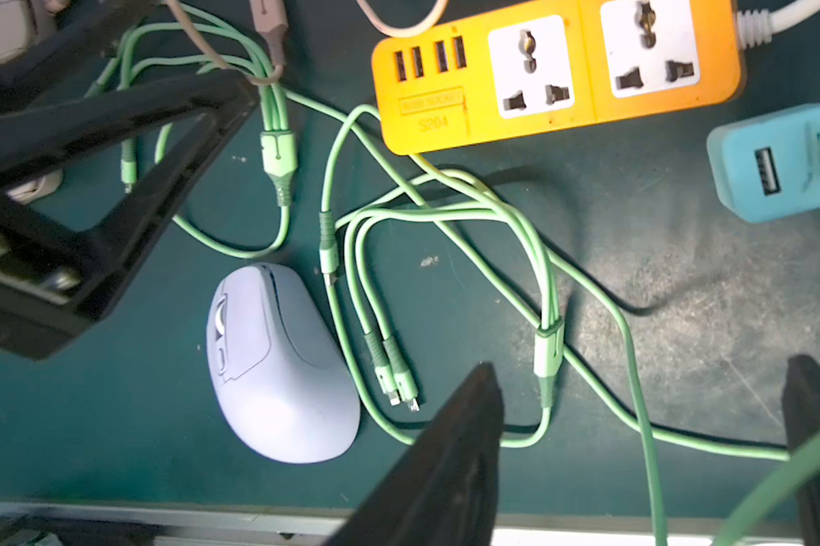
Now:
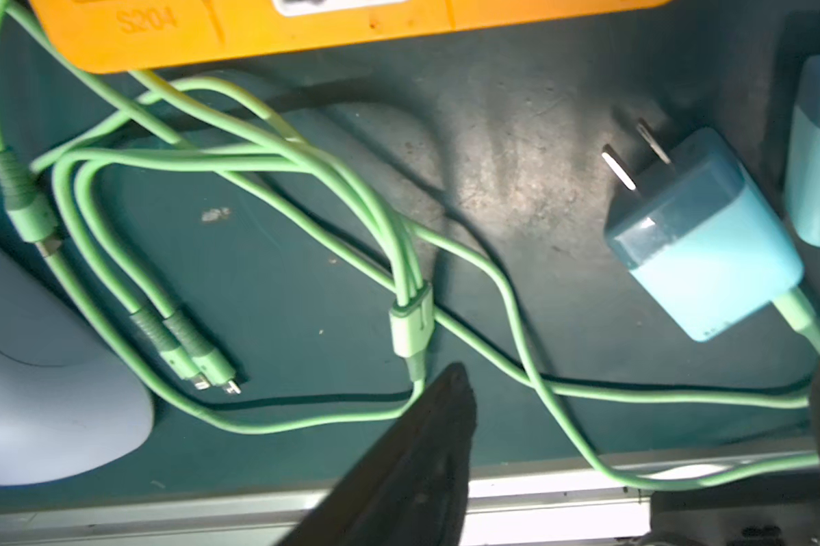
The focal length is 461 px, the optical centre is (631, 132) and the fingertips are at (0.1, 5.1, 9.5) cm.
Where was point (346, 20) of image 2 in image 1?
[536, 119]
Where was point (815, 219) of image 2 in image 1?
out of view
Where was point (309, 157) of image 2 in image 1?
[502, 209]
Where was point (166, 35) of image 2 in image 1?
[441, 131]
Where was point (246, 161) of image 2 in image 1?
[463, 213]
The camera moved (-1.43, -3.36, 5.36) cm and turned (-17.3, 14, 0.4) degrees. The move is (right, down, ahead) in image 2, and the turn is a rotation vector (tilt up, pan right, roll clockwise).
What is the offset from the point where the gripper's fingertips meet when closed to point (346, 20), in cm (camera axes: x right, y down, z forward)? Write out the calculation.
Same point in image 1: (536, 119)
Lens distortion: small, but non-square pixels can throw off triangulation
Depth by eye ≈ 11.0 cm
Right of the camera ≈ -6.8 cm
Down from the camera ≈ -2.5 cm
Offset = (right, down, depth) - fingertips = (-6.8, -2.5, 11.0) - (0.1, 5.1, 9.5) = (-6.9, -7.6, 1.5) cm
Would the fingertips close on that exact spot? no
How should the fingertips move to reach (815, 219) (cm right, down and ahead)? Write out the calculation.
Same point in image 1: out of view, so can't triangulate
Depth by eye ≈ 12.4 cm
Right of the camera = (x - centre x) × depth / focal length = (815 - 631) × 12.4 / 461 = 4.9 cm
Down from the camera = (y - centre y) × depth / focal length = (219 - 132) × 12.4 / 461 = 2.3 cm
Offset = (right, down, depth) - fingertips = (4.9, 2.3, 12.4) - (0.1, 5.1, 9.5) = (4.8, -2.8, 2.9) cm
Would the fingertips close on that exact spot? no
